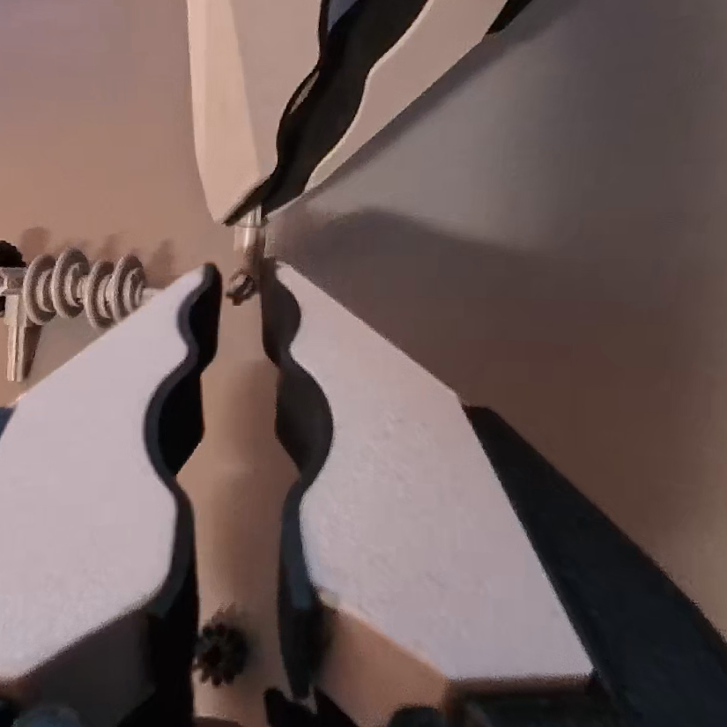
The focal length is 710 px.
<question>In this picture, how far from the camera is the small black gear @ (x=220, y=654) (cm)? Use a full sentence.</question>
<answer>The small black gear @ (x=220, y=654) lies at roughly 16 cm from the camera.</answer>
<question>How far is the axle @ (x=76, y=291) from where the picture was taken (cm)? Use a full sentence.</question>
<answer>From where the picture was taken, the axle @ (x=76, y=291) is about 17 cm away.</answer>
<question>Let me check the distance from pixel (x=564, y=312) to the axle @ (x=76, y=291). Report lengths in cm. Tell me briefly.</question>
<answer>Straight-line distance, pixel (x=564, y=312) to the axle @ (x=76, y=291): 12 cm.</answer>
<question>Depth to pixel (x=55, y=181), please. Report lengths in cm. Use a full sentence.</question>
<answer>From where the picture was taken, pixel (x=55, y=181) is about 20 cm away.</answer>
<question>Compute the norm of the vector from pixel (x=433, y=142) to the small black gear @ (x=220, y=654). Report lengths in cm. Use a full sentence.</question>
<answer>The distance from pixel (x=433, y=142) to the small black gear @ (x=220, y=654) is 14 cm.</answer>
